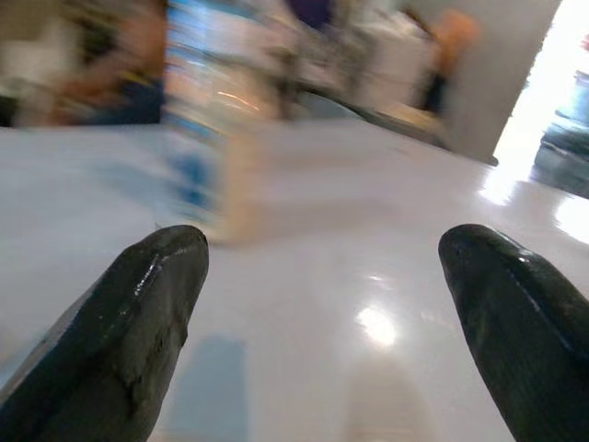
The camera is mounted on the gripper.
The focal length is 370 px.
**Question:** Okay, the point at 578,346 versus the point at 374,302: which one's closer to the camera?
**Answer:** Going with the point at 578,346.

**Question:** Need depth of the point at 119,210 from the camera.
**Answer:** It's roughly 28.8 cm from the lens.

**Question:** How far away does the point at 531,403 sit from the point where this was shot?
**Answer:** It's about 6.6 cm away.

**Question:** How much greater is the camera distance to the point at 214,342 than to the point at 158,391?
**Answer:** 11.2 cm more distance.

**Question:** Measure the straight-line distance from the point at 119,210 to the point at 474,231.
**Answer:** They're about 26.8 cm apart.

**Question:** What's the length of the vector from the point at 374,302 to the point at 578,346?
**Answer:** approx 18.8 cm

